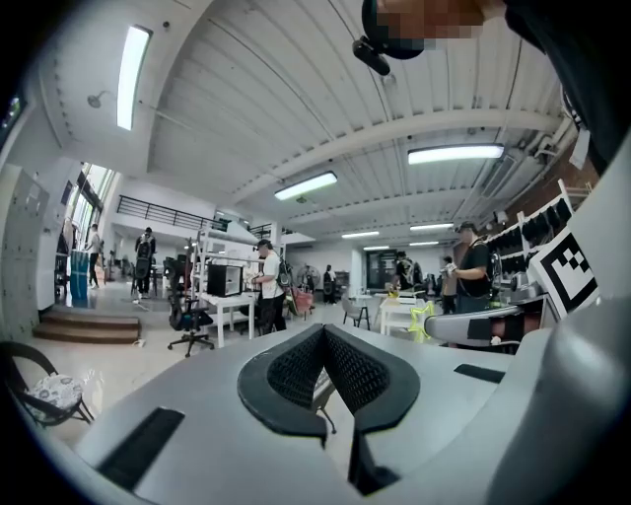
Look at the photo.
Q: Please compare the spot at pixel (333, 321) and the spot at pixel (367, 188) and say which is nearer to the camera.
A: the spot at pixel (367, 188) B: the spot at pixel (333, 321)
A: A
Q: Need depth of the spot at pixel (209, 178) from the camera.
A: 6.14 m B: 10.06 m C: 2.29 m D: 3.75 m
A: C
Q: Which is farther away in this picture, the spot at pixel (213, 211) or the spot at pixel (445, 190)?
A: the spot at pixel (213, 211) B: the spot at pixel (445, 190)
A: A
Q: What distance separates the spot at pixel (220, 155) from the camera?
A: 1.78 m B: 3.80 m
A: A
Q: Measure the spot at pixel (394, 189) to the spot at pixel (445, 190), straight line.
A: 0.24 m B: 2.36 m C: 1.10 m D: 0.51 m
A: C
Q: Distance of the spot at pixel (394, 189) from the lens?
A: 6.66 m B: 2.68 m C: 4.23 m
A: B
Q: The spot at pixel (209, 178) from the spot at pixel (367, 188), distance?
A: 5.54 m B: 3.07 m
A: B
